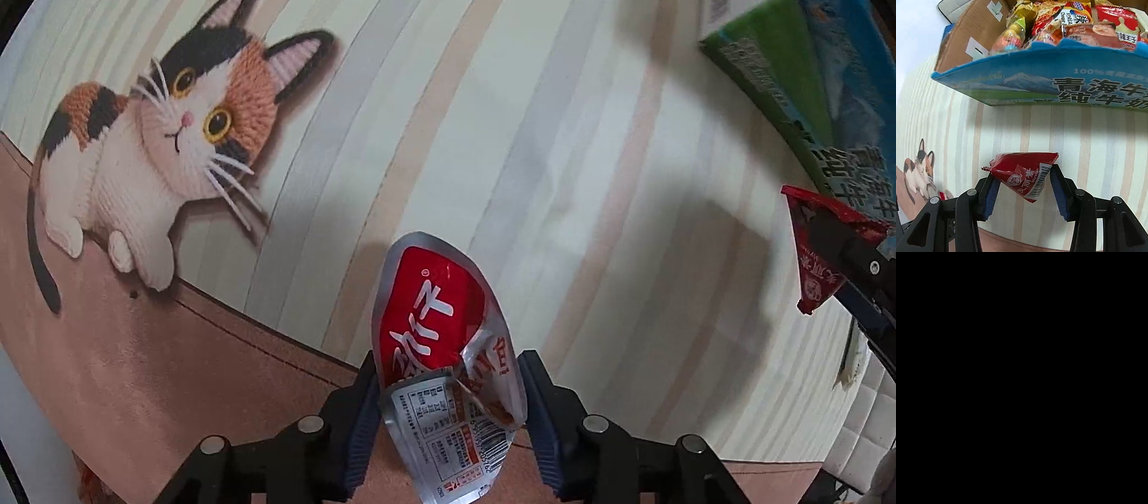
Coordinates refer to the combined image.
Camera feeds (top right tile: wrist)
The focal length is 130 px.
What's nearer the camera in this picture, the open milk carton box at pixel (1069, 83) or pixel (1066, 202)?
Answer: Pixel (1066, 202).
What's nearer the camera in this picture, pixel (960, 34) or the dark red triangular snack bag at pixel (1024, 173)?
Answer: The dark red triangular snack bag at pixel (1024, 173).
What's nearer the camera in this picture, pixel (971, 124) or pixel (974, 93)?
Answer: Pixel (974, 93).
